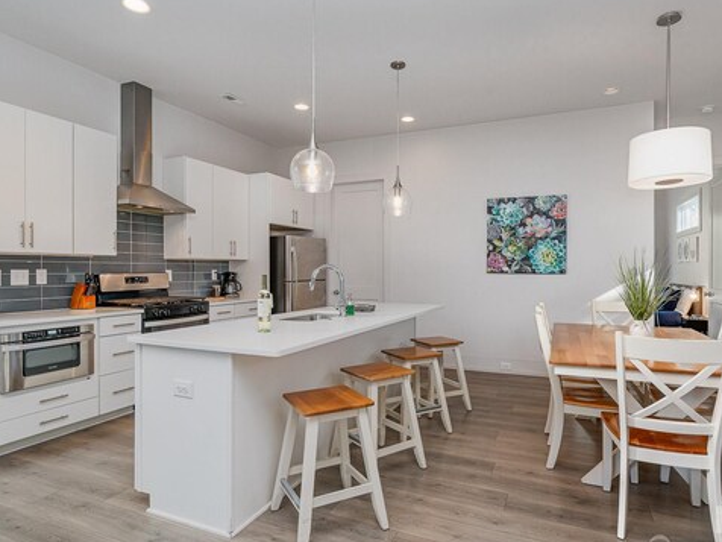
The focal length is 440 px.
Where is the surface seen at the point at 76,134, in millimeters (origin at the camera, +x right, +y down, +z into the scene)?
(-2136, -1032, 3478)

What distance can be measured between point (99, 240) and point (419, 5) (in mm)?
2954

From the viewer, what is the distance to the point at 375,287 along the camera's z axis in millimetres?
5639

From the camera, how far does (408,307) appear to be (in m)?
3.58

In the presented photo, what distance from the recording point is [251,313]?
4.84 metres

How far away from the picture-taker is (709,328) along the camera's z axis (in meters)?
5.34

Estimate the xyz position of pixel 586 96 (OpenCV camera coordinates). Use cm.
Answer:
(215, -166, 408)

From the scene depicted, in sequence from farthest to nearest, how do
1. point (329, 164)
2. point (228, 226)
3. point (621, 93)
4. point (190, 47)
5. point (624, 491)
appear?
point (228, 226) > point (621, 93) > point (190, 47) > point (329, 164) > point (624, 491)

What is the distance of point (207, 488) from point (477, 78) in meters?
3.57

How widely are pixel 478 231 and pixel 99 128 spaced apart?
3801 millimetres

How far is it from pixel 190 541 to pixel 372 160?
4494 millimetres

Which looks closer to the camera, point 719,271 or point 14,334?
point 14,334

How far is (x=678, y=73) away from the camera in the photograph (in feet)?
11.6

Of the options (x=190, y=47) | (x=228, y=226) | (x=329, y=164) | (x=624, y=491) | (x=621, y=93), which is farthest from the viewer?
(x=228, y=226)

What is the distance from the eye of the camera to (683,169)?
92.6 inches

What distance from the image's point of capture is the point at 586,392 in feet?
8.51

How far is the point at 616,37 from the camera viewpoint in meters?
3.01

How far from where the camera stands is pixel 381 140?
5.49 metres

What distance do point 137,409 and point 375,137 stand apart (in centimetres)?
425

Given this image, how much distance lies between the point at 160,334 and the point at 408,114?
3521mm

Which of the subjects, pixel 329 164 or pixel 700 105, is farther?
pixel 700 105

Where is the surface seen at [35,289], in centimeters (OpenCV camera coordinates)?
(-243, 14, 347)
